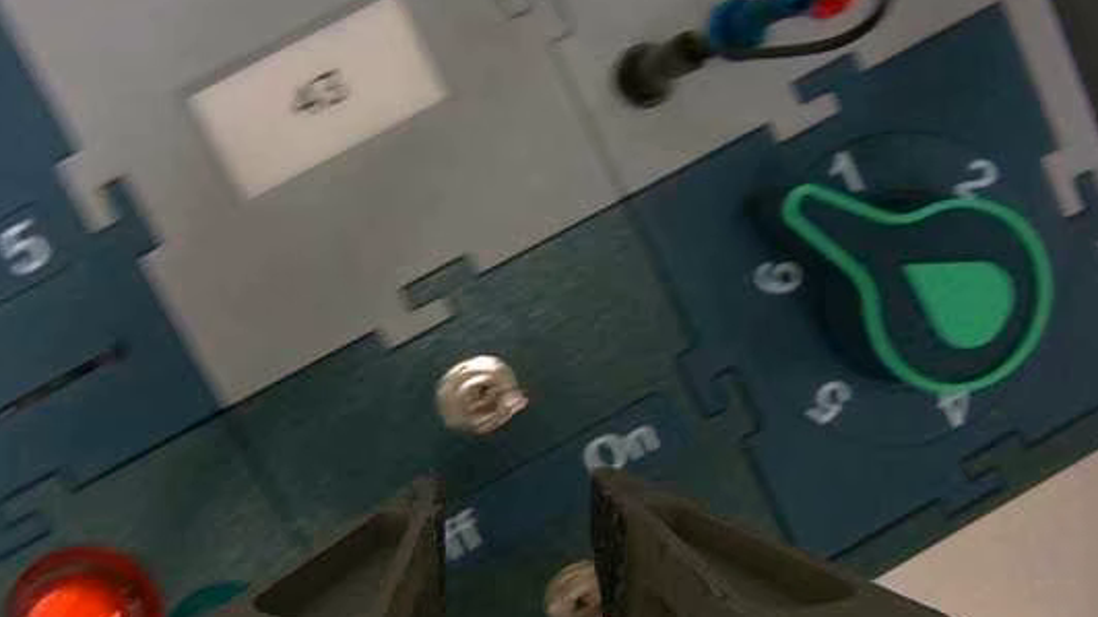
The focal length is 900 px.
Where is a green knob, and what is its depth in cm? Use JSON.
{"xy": [940, 265], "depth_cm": 18.6}
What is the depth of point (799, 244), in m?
0.188
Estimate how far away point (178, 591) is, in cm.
19.6
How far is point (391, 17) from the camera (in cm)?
18.9
